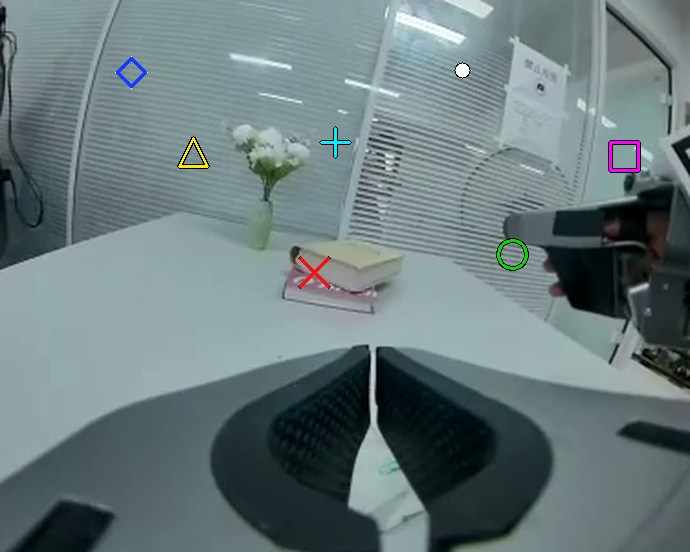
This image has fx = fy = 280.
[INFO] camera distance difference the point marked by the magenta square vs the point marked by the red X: 59 centimetres
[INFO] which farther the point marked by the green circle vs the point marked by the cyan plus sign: The point marked by the green circle
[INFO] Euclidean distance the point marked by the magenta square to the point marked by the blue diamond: 260 centimetres
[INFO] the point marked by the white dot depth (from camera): 81 centimetres
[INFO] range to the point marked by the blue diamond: 72 centimetres
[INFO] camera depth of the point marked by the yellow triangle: 85 centimetres
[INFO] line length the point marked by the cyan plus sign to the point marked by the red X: 57 centimetres
